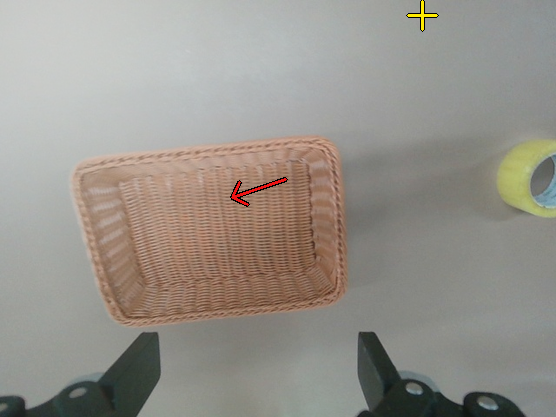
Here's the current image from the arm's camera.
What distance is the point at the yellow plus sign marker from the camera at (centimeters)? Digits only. 44.5
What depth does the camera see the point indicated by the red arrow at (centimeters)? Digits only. 49.4
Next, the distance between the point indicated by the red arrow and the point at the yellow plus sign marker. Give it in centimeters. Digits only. 35.8
